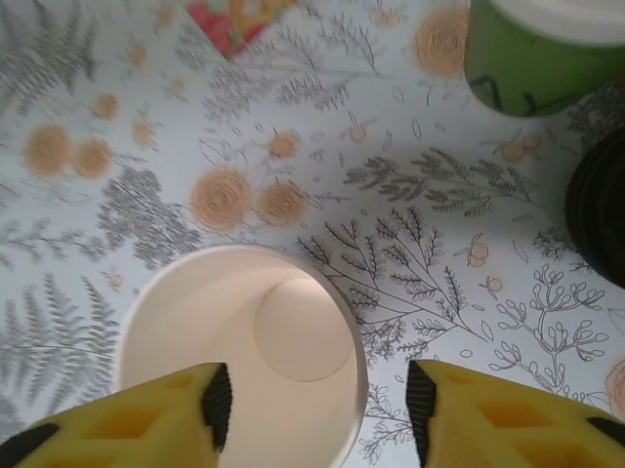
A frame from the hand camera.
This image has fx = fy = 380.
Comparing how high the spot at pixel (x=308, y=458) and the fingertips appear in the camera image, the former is lower.
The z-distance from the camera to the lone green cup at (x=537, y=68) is 152 mm.
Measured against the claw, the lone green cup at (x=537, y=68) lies right.
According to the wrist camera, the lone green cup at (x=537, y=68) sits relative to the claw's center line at 68 mm up.
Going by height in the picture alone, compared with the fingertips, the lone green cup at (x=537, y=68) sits higher.
